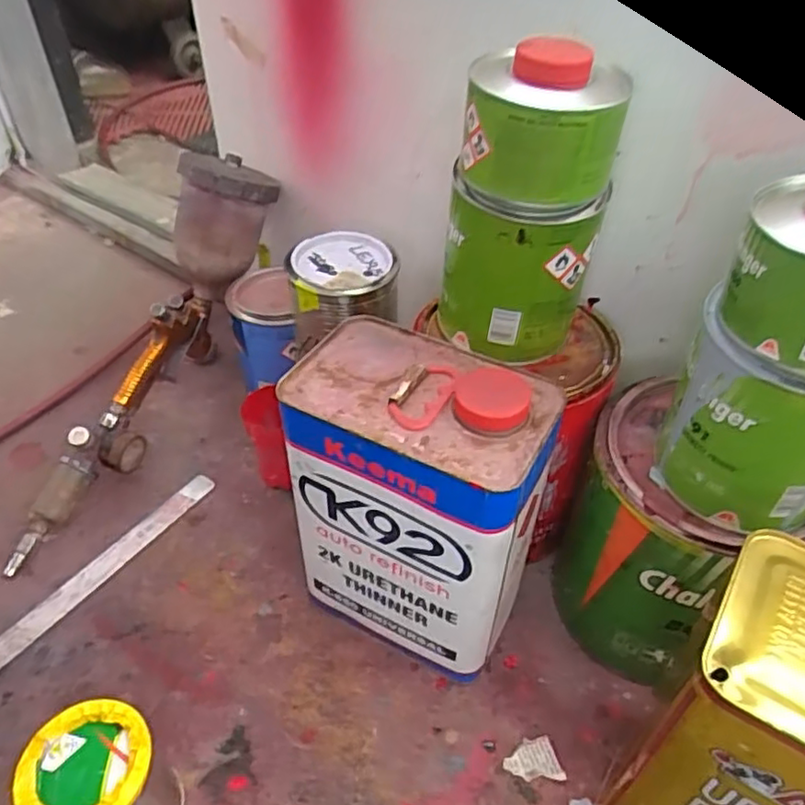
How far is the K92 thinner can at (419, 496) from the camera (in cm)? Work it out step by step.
Opposite edges: (452, 344), (349, 619)
Physical size ≈ 22.3 cm
Size in the image = √((452 - 349)² + (619 - 344)²) = 294 px
Focal length ≈ 660 px
Depth = focal length · physical size / size in the image = 660 · 22.3 / 294 = 50.1 cm
